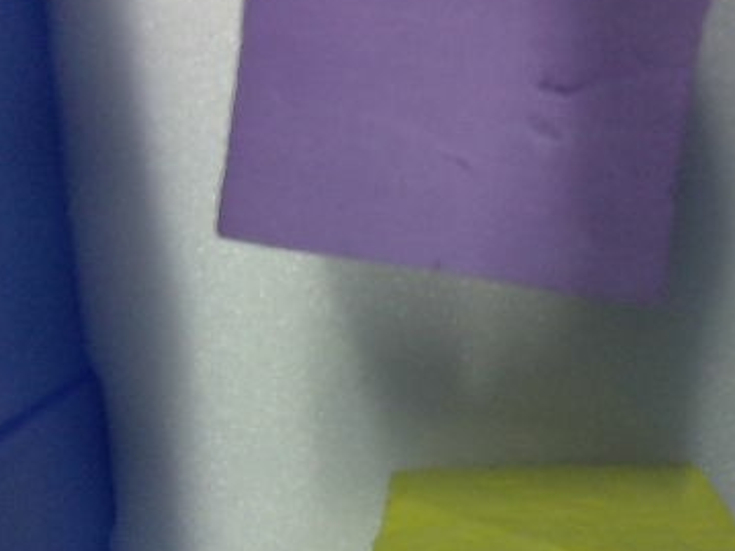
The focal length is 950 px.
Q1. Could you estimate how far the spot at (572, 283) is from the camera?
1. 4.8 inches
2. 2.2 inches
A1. 1

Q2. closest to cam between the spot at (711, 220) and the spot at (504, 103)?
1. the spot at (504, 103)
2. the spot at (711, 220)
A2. 1

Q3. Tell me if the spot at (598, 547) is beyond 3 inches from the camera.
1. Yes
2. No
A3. 1

